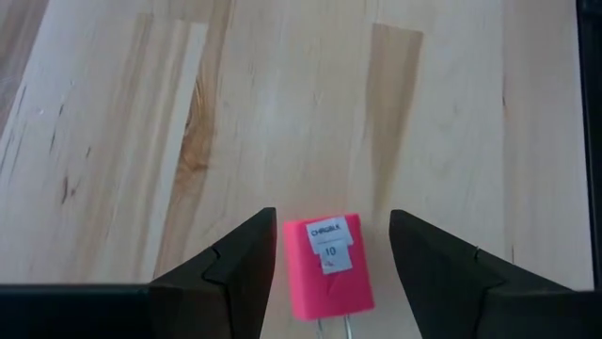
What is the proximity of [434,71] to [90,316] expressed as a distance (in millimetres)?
197

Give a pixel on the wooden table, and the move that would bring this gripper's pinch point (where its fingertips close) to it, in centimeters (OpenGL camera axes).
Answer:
(283, 104), offset (-2.1, 5.6, -6.0)

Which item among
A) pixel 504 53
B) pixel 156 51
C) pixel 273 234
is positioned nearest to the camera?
pixel 273 234

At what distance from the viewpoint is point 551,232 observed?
0.171 meters

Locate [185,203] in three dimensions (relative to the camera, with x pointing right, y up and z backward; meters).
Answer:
(-0.059, -0.016, -0.153)

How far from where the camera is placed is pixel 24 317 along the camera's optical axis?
1.40 inches

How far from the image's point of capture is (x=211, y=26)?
0.174 meters

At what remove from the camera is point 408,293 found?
87 millimetres

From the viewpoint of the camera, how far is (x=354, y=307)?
0.118 metres

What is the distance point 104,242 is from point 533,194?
0.760 ft

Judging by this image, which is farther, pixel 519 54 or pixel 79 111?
pixel 519 54

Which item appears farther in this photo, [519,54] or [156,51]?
[519,54]

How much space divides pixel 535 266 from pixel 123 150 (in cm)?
22.9

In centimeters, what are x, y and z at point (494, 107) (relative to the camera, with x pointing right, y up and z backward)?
(11.6, 3.9, -18.3)

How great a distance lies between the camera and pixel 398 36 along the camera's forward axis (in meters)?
0.186

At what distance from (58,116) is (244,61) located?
100 mm

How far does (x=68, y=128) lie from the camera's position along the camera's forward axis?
15.4 cm

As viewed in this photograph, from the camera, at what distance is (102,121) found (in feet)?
0.515
